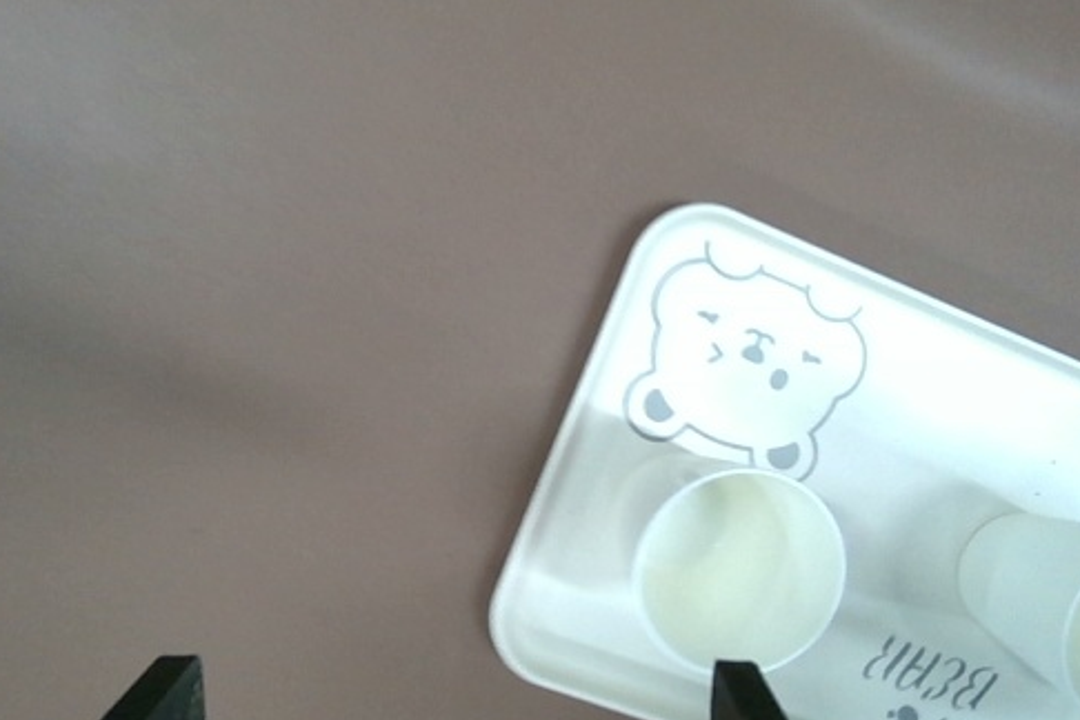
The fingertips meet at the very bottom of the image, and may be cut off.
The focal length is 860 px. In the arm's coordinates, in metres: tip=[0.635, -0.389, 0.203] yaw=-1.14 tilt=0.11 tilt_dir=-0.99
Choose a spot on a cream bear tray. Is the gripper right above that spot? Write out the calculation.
Cream bear tray: at (754, 350)
Where the gripper would land: (435, 490)
Offset right in the image ≈ 0.141 m
Offset up in the image ≈ 0.057 m
Image right, in the arm's axes = (cos(yaw), sin(yaw)) = (cos(-1.14), sin(-1.14)) = (0.418, -0.909)
Image up, in the arm's axes = (-sin(yaw), cos(yaw)) = (0.909, 0.418)
Move = offset right × image right + offset up × image up = 0.141 × (0.418, -0.909) + 0.057 × (0.909, 0.418) = (0.111, -0.104) m
Target = tip + move = (0.635, -0.389) + (0.111, -0.104) = (0.746, -0.493) m
Length of the move = √(0.111² + (-0.104)²) = 0.152 m
Lined up (within 0.02 m)? 0.152 ≥ 0.02, so no
